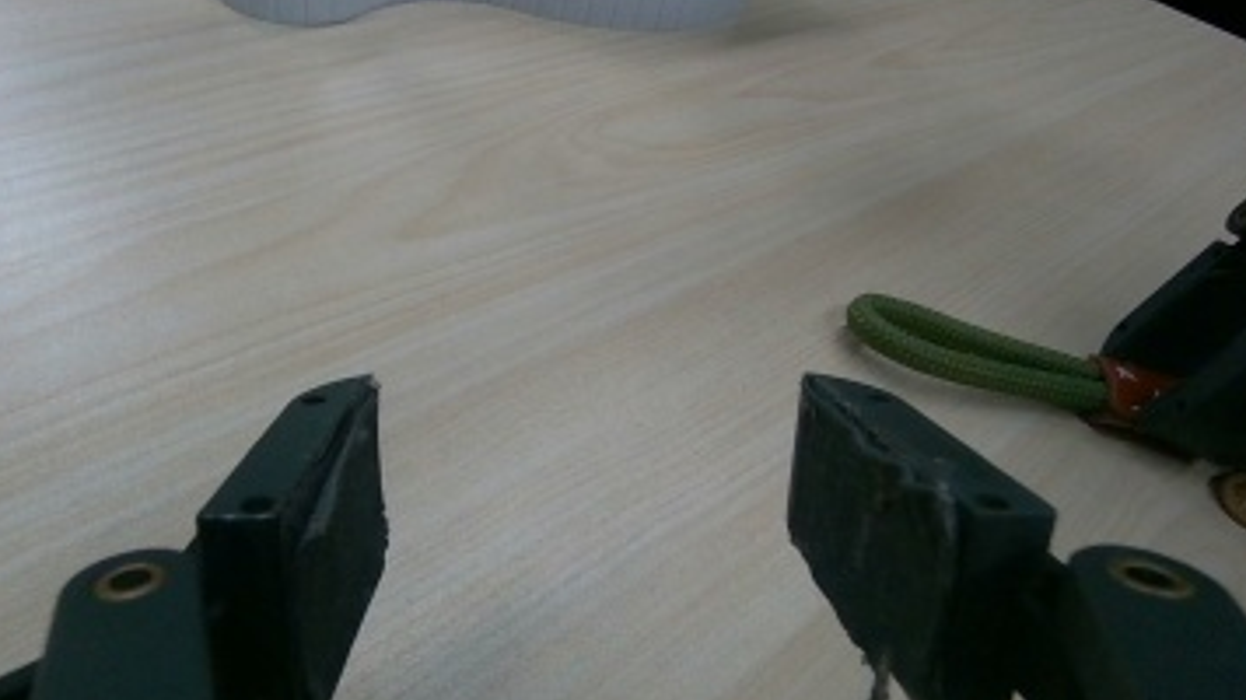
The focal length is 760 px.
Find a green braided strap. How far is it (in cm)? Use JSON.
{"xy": [929, 341], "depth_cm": 20.0}
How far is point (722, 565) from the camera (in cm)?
15.0
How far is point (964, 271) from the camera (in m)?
0.234
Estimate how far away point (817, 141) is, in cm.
27.2
